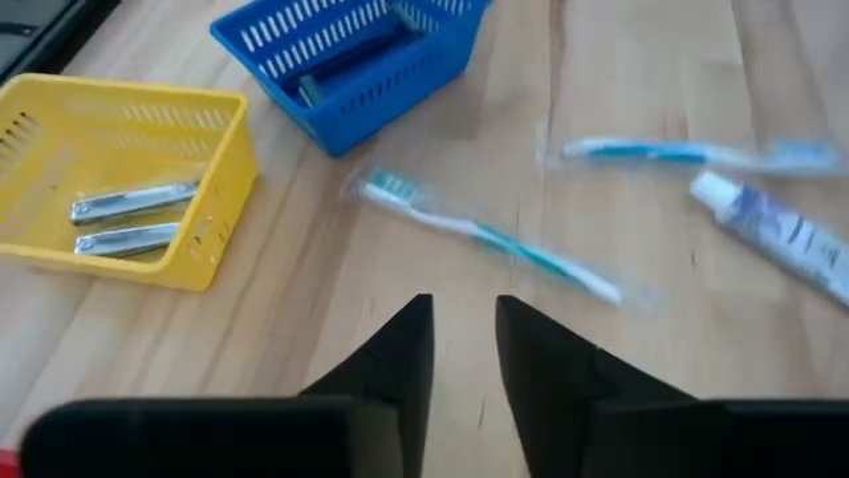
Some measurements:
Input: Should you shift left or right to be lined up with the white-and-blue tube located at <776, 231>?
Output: right
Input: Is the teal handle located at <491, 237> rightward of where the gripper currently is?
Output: yes
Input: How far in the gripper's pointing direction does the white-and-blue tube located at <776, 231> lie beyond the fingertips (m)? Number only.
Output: 0.125
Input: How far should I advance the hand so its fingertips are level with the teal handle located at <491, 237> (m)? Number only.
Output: 0.137
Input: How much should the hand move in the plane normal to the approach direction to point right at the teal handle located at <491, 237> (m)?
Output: 0.026 right; 0.026 down
